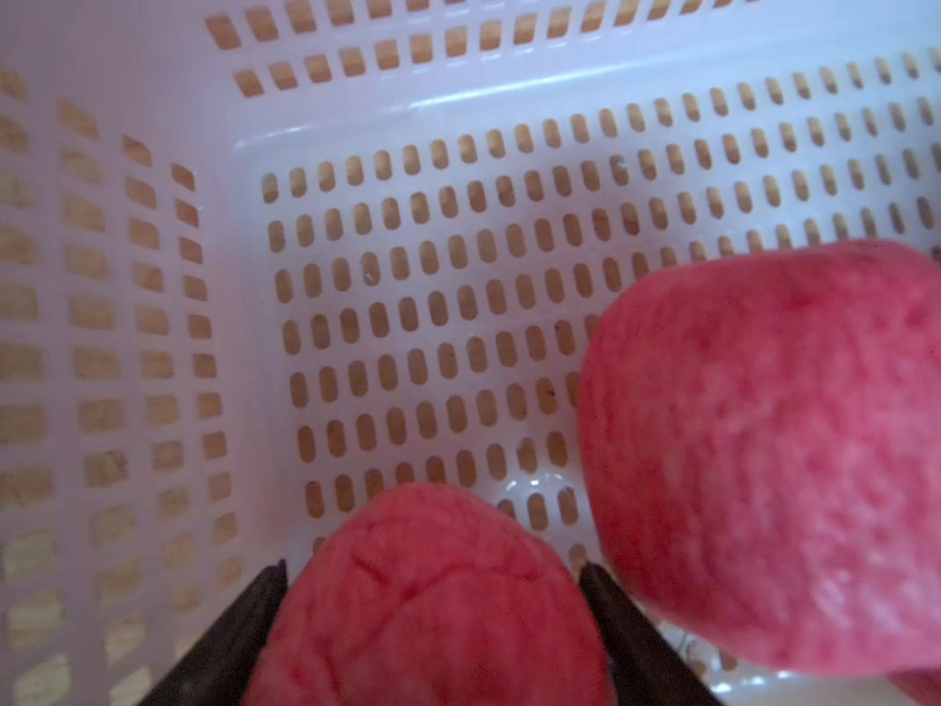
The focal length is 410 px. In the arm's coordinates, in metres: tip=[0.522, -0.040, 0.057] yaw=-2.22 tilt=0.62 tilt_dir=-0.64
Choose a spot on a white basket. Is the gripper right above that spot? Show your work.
White basket: at (128, 415)
Going straight down, the gripper lands at: (434, 543)
Gap right in the image ≈ -0.068 m
Gap up in the image ≈ 0.037 m
Image right, in the arm's axes = (cos(yaw), sin(yaw)) = (cos(-2.22), sin(-2.22)) = (-0.605, -0.797)
Image up, in the arm's axes = (-sin(yaw), cos(yaw)) = (0.797, -0.605)
Move = gap right × image right + gap up × image up = -0.068 × (-0.605, -0.797) + 0.037 × (0.797, -0.605) = (0.071, 0.032) m
Goal = tip + move = (0.522, -0.040) + (0.071, 0.032) = (0.593, -0.008) m
Length of the move = √(0.071² + 0.032²) = 0.078 m
Lined up (within 0.02 m)? 0.078 ≥ 0.02, so no
